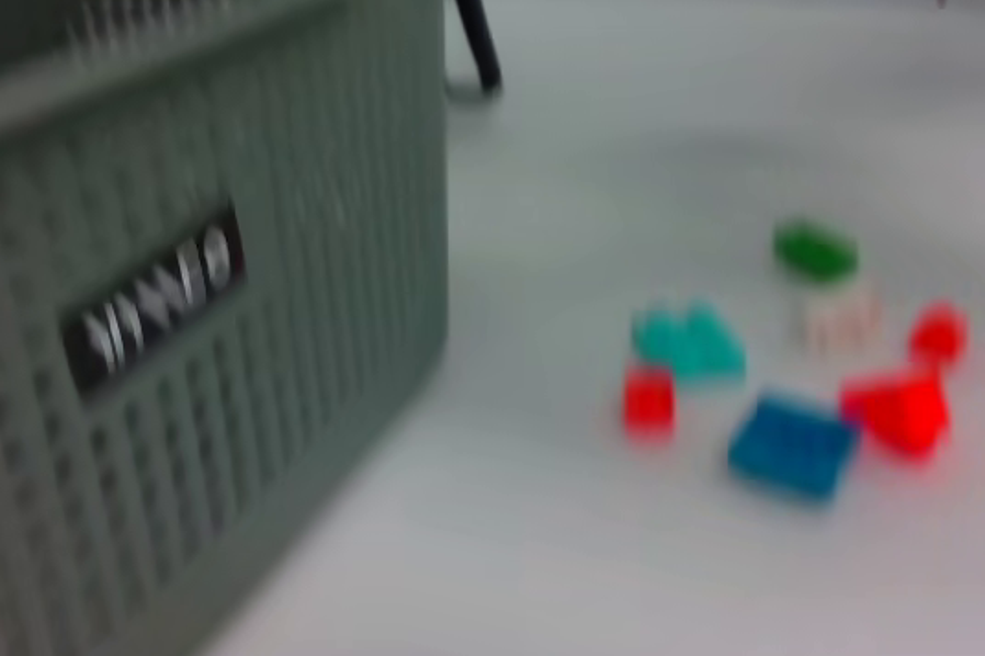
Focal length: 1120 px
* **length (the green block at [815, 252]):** 33 millimeters.
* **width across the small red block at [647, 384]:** 16 millimeters.
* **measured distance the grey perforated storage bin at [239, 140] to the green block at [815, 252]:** 278 millimeters.
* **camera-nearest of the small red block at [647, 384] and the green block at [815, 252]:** The small red block.
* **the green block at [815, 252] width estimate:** 23 millimeters.
